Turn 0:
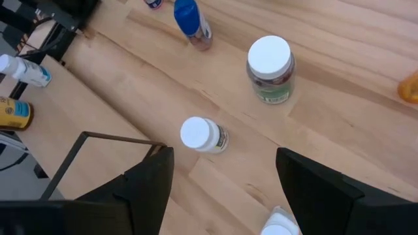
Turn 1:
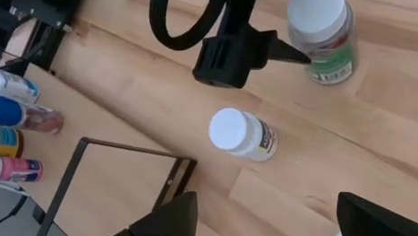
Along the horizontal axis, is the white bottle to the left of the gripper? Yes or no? yes
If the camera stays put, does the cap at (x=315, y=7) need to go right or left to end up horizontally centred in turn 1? left
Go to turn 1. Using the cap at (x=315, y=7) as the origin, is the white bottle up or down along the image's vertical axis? down
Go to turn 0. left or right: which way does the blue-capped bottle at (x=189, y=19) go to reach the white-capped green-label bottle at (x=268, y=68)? right
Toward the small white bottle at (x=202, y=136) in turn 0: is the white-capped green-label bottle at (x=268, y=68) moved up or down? down
